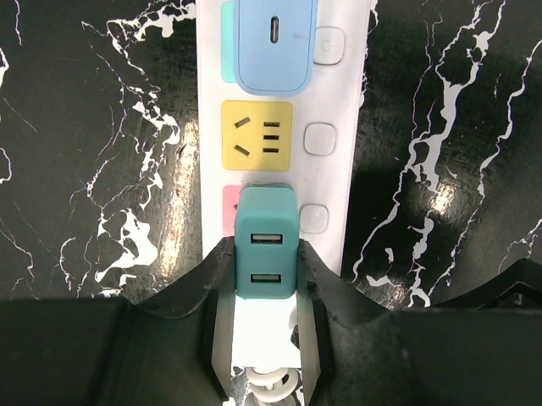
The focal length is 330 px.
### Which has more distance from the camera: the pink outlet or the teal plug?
The pink outlet, I'd say.

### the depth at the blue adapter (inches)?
Somewhere near 4.8 in.

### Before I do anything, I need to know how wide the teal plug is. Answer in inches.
Approximately 1.0 in.

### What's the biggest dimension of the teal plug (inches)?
Roughly 1.9 in at its longest.

